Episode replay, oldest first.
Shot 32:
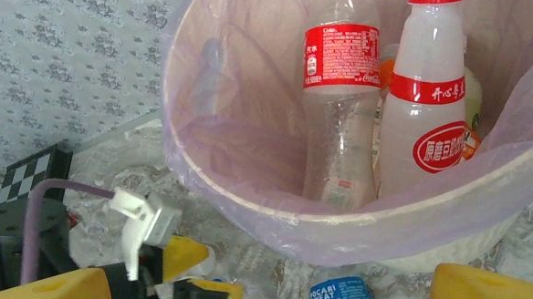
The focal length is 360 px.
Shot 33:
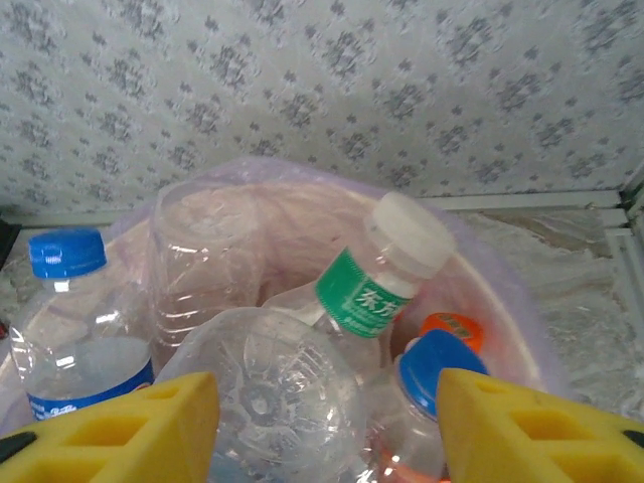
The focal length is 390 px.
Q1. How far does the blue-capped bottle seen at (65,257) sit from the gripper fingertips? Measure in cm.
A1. I estimate 14.7 cm.

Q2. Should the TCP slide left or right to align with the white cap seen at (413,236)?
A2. The white cap seen at (413,236)? right.

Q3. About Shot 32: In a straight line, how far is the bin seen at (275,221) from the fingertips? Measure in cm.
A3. The fingertips are 8.1 cm from the bin seen at (275,221).

